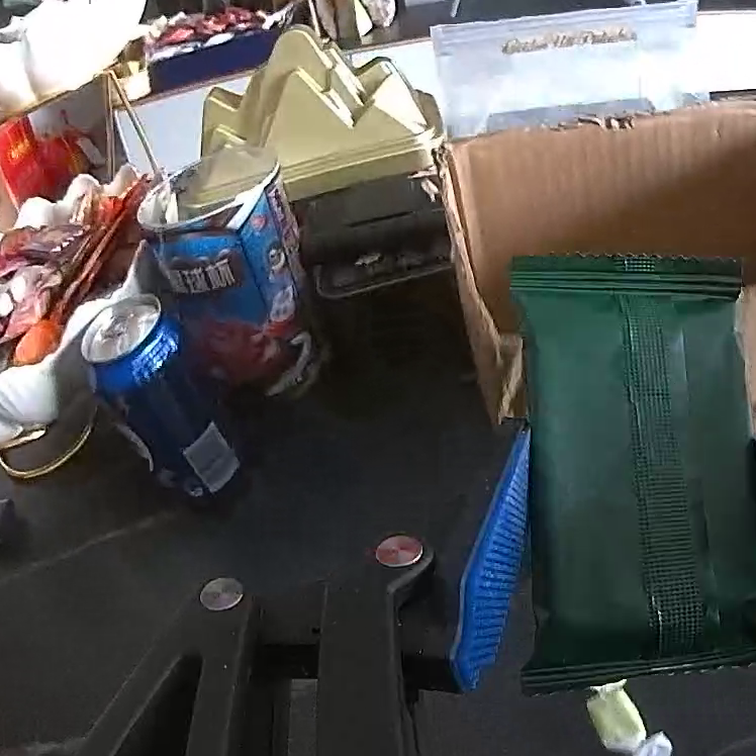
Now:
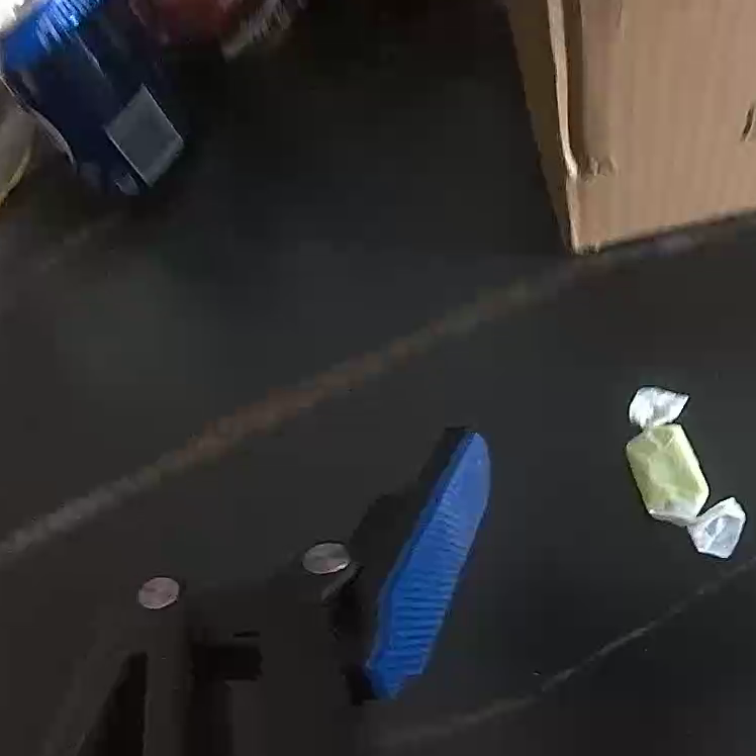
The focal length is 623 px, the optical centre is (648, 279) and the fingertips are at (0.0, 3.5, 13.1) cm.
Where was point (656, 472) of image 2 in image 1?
[606, 718]
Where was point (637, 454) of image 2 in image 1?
[593, 707]
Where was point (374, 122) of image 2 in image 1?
[392, 466]
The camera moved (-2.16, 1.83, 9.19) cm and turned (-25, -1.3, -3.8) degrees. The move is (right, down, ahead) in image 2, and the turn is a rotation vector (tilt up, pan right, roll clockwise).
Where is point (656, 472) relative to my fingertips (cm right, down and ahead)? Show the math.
Same point in image 1: (606, 718)
Lens distortion: too large to triangulate
Depth ~ 16.3 cm
Right of the camera ~ 0.2 cm
Down from the camera ~ 5.2 cm
From the fingertips = (right, down, depth) - fingertips = (0.2, 5.2, 16.3) - (0.0, 3.5, 13.1) = (0.2, 1.7, 3.2) cm
Between the fingers? no
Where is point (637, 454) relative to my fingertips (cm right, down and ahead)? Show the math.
Same point in image 1: (593, 707)
Lens distortion: too large to triangulate
Depth ~ 16.9 cm
Right of the camera ~ -0.3 cm
Down from the camera ~ 4.9 cm
From the fingertips = (right, down, depth) - fingertips = (-0.3, 4.9, 16.9) - (0.0, 3.5, 13.1) = (-0.3, 1.4, 3.8) cm
Between the fingers? no
